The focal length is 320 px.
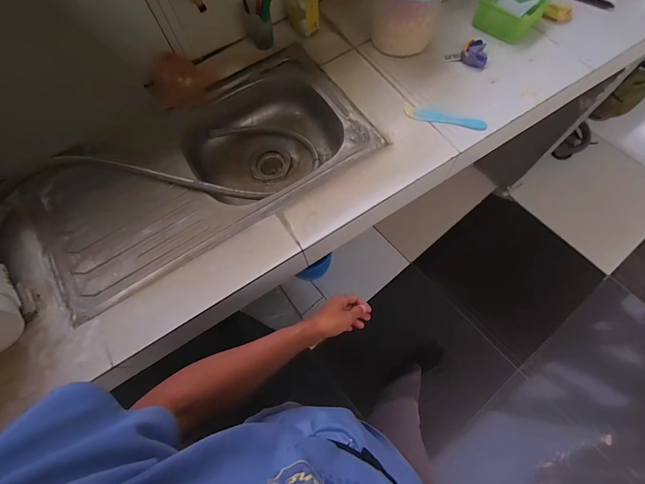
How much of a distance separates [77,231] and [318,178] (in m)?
0.503

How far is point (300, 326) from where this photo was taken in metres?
0.510

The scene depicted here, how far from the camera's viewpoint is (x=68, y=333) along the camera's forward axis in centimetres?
59.8

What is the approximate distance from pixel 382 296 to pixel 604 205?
3.984 feet

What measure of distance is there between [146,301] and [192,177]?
0.282m

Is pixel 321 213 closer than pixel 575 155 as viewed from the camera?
Yes

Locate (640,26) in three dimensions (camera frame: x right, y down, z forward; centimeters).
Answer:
(78.6, -53.1, 78.5)

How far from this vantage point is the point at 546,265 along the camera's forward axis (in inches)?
58.53

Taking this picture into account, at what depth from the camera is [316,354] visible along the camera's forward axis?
1.375m

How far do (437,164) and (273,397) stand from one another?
108.1 cm

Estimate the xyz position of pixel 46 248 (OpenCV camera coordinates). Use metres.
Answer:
(-0.577, 0.013, 0.665)

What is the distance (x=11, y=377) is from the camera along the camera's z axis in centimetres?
58.2

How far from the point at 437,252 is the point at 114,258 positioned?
142.3cm

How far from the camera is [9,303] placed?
0.547m

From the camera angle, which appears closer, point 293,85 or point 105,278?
point 105,278

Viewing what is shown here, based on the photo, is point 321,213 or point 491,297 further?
point 491,297

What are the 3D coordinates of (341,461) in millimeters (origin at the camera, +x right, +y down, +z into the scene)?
(22, 243, 353)

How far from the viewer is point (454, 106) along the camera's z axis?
28.52 inches

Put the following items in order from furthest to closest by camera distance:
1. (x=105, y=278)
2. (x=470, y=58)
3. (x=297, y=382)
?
(x=297, y=382) → (x=470, y=58) → (x=105, y=278)

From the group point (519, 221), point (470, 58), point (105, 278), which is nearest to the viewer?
point (105, 278)

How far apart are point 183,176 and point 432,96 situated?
1.957 feet

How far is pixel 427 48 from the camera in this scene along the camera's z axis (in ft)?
2.574

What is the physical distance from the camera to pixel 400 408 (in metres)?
0.838
